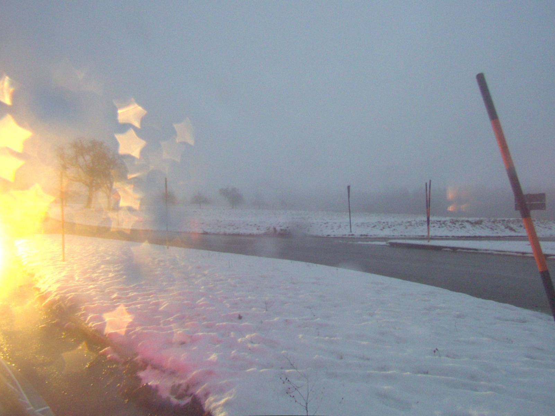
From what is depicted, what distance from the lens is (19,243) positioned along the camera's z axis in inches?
592

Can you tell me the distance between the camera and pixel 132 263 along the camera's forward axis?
8140 mm

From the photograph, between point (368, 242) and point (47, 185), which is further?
point (47, 185)

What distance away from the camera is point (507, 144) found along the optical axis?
215 centimetres

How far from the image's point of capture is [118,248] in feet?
37.2

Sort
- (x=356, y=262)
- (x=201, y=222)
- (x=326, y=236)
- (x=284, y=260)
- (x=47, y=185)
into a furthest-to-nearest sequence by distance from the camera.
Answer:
(x=47, y=185), (x=201, y=222), (x=326, y=236), (x=284, y=260), (x=356, y=262)

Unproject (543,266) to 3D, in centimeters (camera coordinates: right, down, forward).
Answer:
(656, 140, 830)

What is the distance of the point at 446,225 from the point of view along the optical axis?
2438 cm

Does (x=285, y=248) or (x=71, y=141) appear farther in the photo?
(x=71, y=141)

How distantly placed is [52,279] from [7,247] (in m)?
9.68

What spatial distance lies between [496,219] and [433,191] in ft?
73.2

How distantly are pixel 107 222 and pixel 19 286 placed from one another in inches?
1161

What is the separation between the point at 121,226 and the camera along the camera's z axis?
27772mm

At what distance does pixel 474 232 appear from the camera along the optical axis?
24.1 m

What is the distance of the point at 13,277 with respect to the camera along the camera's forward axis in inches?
317

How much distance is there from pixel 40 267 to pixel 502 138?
32.0 ft

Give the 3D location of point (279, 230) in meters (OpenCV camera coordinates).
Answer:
(0.17, 1.26, 20.04)

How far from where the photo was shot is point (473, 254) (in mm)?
11042

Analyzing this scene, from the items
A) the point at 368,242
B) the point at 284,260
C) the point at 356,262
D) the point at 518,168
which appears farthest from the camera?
the point at 368,242

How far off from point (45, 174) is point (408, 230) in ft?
152

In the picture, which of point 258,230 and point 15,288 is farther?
point 258,230

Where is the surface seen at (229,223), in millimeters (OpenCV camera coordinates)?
(-3479, 1095, 25506)

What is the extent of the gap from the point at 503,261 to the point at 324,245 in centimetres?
597
